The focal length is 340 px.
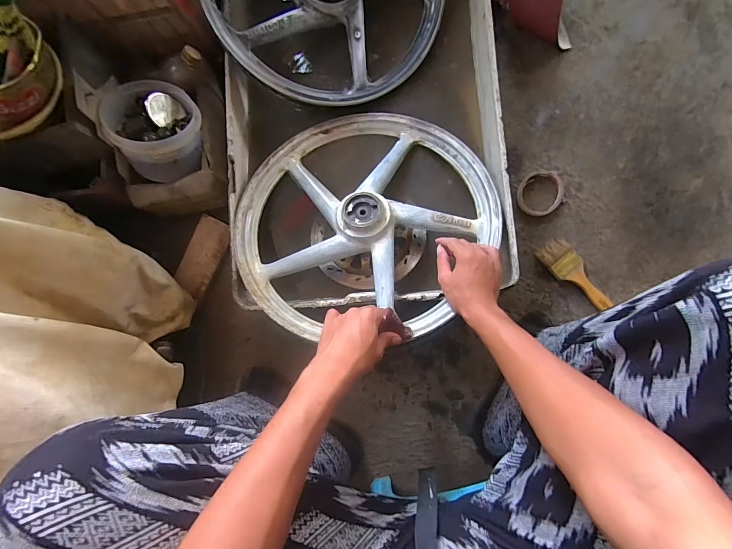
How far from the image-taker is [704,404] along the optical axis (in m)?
0.251

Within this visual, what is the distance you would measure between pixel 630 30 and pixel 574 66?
13.4cm

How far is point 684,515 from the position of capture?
0.687 ft

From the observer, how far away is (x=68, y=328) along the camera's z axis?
0.469 metres

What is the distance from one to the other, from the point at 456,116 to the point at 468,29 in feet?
0.573

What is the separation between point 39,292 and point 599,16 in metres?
1.093

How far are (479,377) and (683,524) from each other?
0.445 metres

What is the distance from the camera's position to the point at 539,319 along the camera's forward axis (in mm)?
644

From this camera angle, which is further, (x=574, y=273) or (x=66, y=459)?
(x=574, y=273)

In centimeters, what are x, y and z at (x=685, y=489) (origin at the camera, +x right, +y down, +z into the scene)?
(20.7, 13.9, 21.9)

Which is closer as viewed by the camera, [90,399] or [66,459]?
[66,459]

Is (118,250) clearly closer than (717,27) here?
Yes

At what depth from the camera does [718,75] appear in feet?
2.108

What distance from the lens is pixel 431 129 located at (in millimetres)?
626

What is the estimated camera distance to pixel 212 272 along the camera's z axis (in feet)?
2.346

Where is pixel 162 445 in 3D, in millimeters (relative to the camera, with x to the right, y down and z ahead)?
(-181, 152, 308)

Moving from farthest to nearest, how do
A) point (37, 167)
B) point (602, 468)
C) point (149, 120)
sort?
point (37, 167), point (149, 120), point (602, 468)

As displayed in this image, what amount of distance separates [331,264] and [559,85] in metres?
0.578

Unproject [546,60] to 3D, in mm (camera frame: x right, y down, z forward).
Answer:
(362, -429, 675)

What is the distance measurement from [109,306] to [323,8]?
631mm

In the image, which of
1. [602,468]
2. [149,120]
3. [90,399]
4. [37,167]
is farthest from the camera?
[37,167]

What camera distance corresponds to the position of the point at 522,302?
0.653 m

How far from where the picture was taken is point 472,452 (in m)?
0.646
